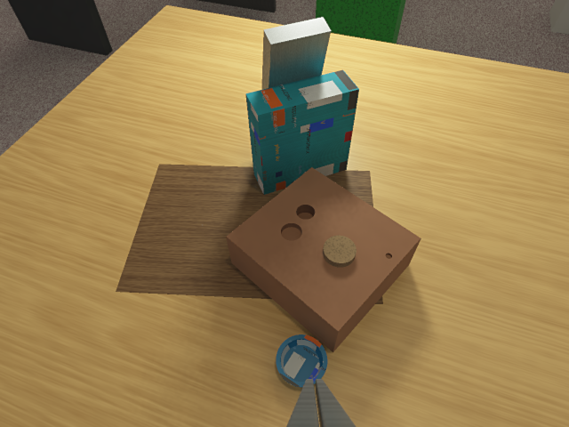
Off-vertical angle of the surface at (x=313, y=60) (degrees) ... 13
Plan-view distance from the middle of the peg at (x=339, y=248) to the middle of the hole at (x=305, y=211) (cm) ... 7
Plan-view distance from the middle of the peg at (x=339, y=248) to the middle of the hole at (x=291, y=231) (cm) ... 6
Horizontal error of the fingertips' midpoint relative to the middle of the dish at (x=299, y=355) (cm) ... 9
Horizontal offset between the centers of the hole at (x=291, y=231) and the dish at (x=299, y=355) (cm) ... 13
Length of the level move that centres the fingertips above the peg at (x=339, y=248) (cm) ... 19
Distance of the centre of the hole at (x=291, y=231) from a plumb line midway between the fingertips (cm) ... 21
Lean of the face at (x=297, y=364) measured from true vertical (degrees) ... 90
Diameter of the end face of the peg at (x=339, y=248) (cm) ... 3
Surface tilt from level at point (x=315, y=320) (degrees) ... 90
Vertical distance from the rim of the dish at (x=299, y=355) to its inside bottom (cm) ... 1
